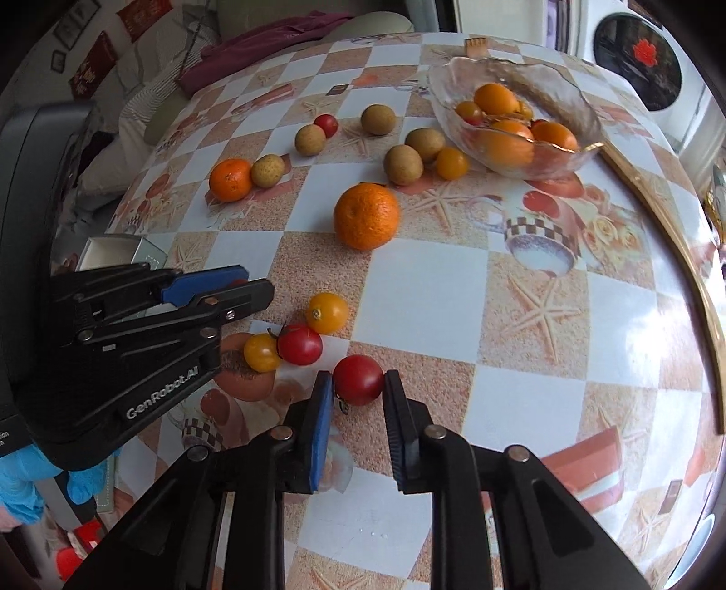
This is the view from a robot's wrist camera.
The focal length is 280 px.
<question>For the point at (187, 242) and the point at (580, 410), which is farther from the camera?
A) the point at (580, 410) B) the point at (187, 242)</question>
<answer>B) the point at (187, 242)</answer>
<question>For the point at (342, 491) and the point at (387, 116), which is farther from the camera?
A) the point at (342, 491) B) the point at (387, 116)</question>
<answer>B) the point at (387, 116)</answer>
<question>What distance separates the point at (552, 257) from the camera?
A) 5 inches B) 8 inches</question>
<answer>A) 5 inches</answer>
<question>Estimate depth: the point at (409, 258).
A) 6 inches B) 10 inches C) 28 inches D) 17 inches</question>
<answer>A) 6 inches</answer>
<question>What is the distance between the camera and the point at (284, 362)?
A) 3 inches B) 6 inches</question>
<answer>B) 6 inches</answer>
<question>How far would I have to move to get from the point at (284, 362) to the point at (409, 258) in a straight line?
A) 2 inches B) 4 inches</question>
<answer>B) 4 inches</answer>
